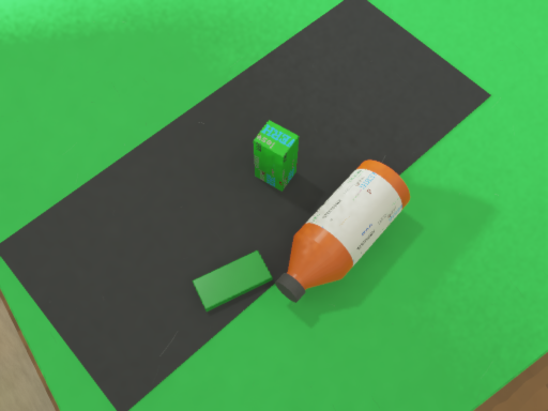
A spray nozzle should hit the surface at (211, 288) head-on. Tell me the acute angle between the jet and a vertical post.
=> 0 deg
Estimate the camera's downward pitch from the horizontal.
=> 64 deg
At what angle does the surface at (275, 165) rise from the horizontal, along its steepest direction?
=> 90 deg
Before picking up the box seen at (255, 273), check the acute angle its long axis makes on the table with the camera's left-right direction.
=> 27 deg
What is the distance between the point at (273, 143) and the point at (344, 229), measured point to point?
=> 118 mm
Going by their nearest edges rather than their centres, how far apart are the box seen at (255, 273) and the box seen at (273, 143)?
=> 82 mm
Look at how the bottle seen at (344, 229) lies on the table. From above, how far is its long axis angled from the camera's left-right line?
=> 49 deg
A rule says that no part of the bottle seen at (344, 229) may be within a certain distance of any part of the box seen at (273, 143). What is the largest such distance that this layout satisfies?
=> 56 mm
